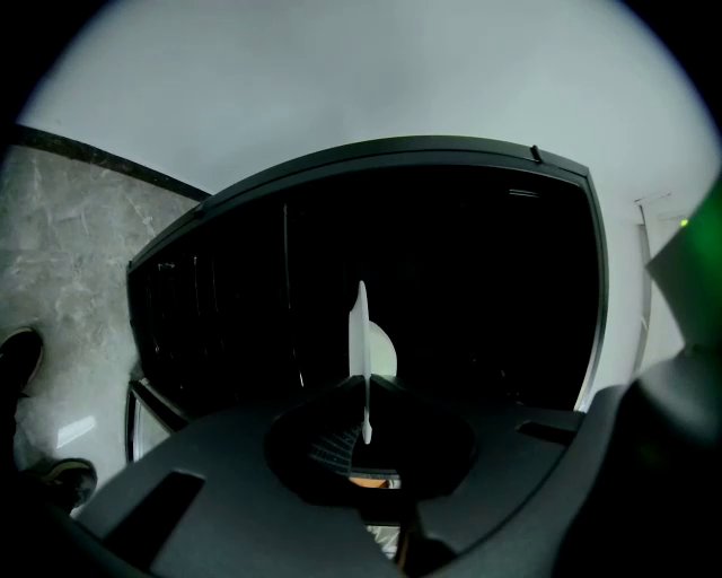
Question: Judging by depth only, is point (249, 178) nearer to the viewer than point (387, 151)?
(A) Yes
(B) No
Answer: B

Question: How far back from the lens is point (260, 182)?
(A) 14 cm
(B) 7 cm
Answer: A

Question: Check if point (266, 149) is closer to camera than point (304, 180).
(A) No
(B) Yes
Answer: A

Question: what is distance between point (260, 182) and point (266, 149)
(A) 73 cm
(B) 36 cm
(C) 51 cm
(D) 25 cm
Answer: C

